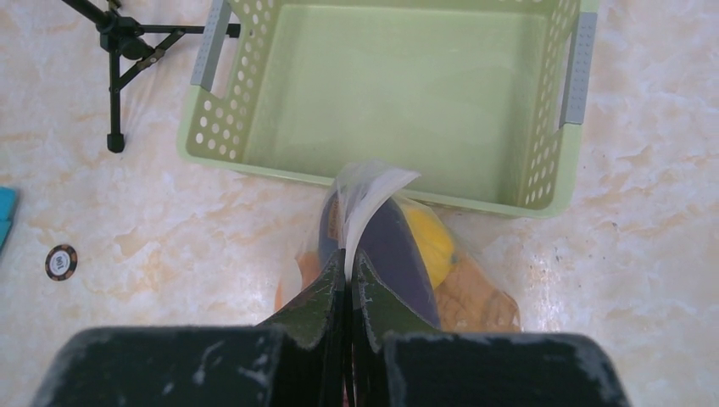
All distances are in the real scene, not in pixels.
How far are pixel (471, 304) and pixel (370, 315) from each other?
24.0 cm

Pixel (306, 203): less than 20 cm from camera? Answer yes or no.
No

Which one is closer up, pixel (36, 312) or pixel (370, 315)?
Pixel (370, 315)

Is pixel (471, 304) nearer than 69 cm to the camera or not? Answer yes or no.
Yes

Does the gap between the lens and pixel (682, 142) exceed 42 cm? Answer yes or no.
No

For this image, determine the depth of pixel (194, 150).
30.8 cm

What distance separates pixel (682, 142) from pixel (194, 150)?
40.3 cm

